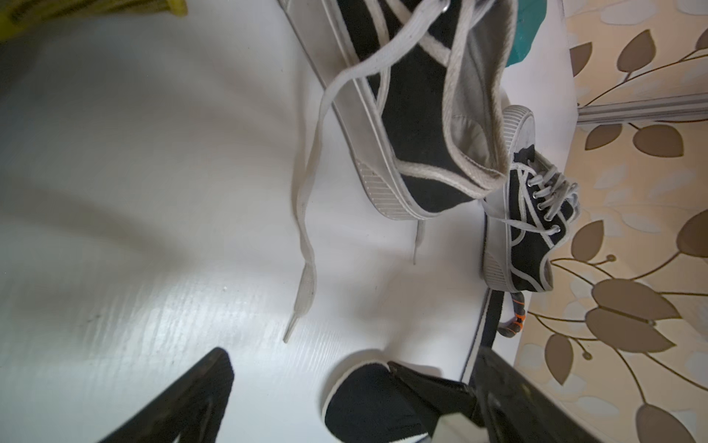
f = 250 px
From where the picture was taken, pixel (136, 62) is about 10 cm away.
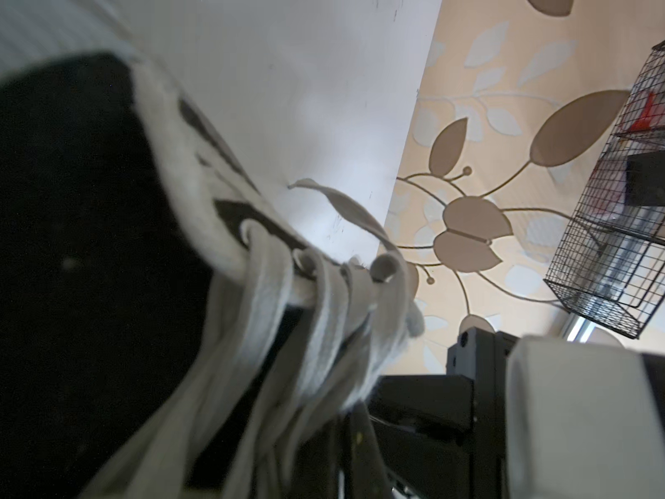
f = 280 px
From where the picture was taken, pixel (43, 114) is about 6 cm away.
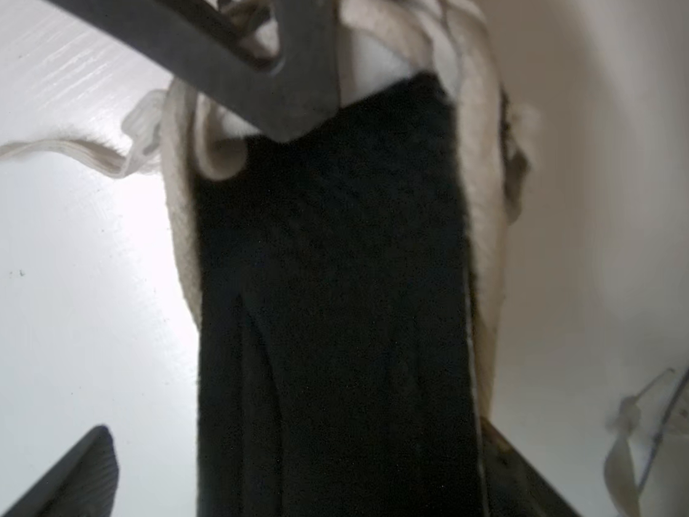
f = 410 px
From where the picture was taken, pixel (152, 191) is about 17 cm away.
